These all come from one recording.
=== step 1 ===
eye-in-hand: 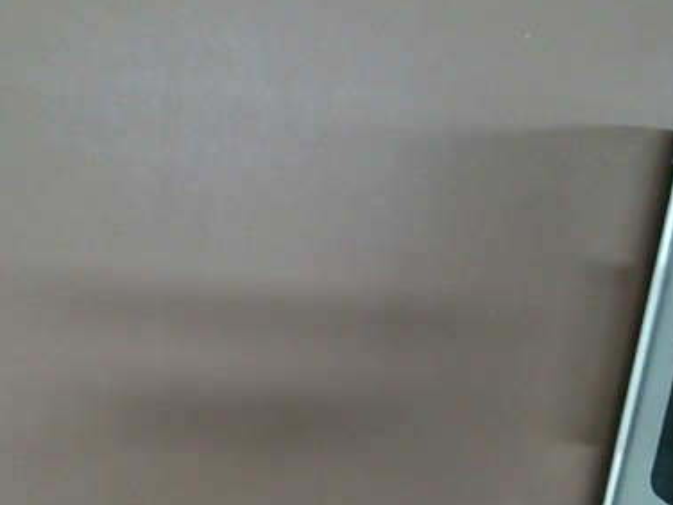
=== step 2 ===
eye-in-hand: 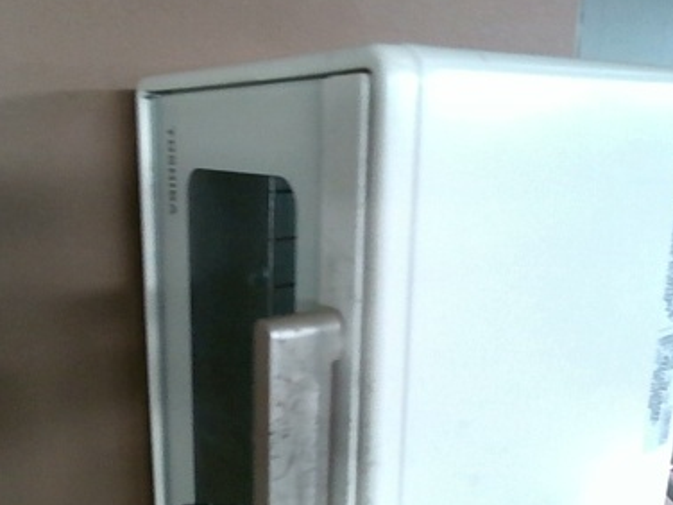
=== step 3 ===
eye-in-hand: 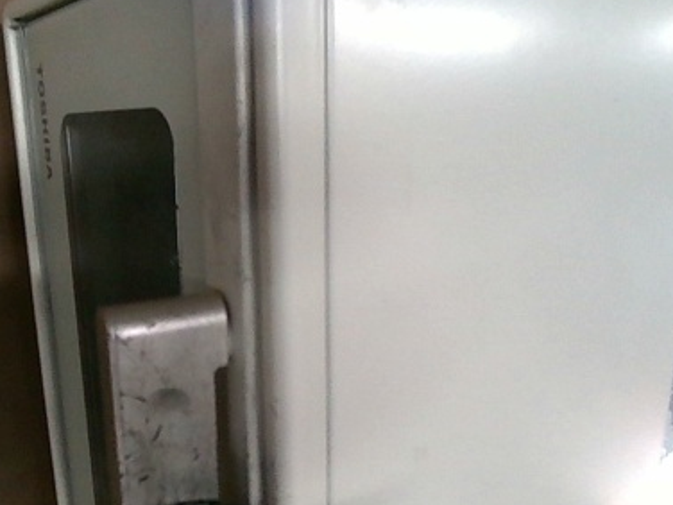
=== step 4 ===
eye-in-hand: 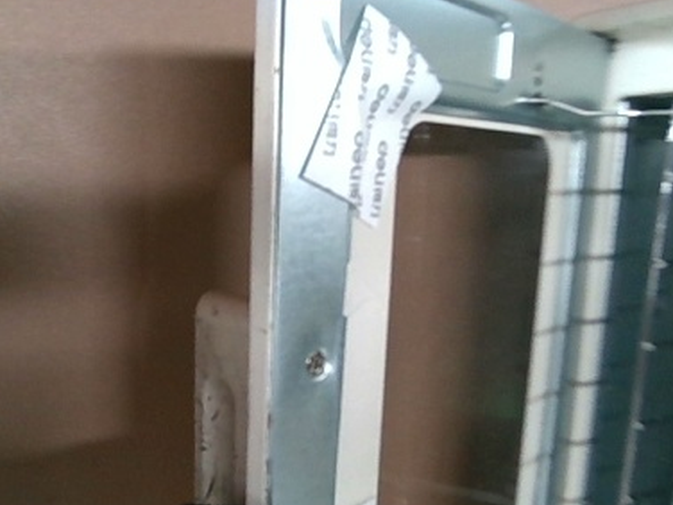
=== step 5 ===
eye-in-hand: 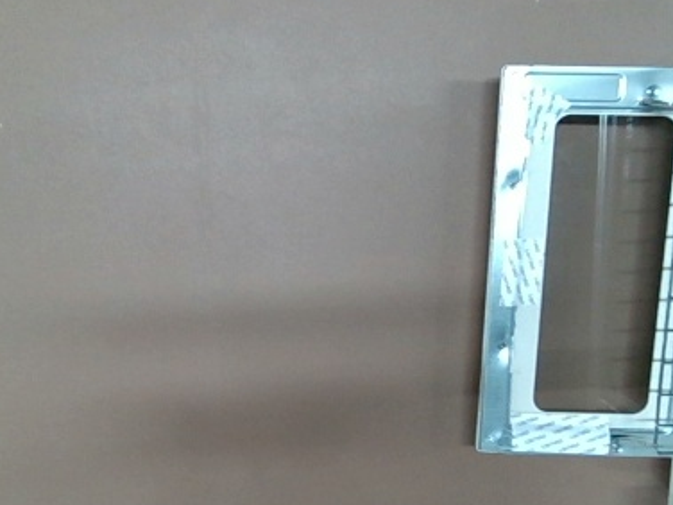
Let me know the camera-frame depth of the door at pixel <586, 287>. Around 22.7 inches
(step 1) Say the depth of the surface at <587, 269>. Around 22.1 inches
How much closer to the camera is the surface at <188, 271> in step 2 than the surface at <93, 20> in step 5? 7.6 inches
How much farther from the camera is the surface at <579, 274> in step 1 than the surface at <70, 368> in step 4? 14.2 inches
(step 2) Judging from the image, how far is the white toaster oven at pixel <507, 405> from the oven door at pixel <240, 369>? Around 4.9 inches
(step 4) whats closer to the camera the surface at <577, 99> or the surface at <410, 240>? The surface at <577, 99>
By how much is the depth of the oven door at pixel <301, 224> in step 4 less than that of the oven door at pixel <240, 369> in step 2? 7.6 inches
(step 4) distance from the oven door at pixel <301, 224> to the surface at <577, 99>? Around 5.1 inches
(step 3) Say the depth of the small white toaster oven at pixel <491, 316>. Around 6.9 inches
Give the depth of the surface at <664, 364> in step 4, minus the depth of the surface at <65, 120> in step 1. -8.7 inches
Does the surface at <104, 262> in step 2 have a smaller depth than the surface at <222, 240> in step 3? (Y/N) N
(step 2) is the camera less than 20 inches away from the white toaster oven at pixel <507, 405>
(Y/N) Y
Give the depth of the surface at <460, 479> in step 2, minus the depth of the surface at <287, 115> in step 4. 4.8 inches
